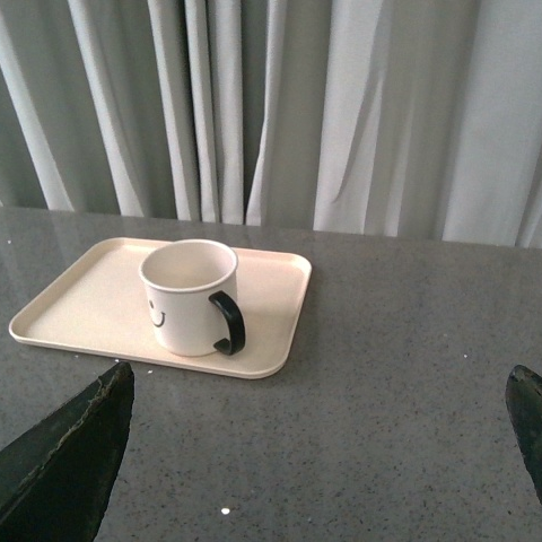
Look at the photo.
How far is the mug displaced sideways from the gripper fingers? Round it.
left by 11 centimeters

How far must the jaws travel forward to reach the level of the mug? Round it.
34 centimeters

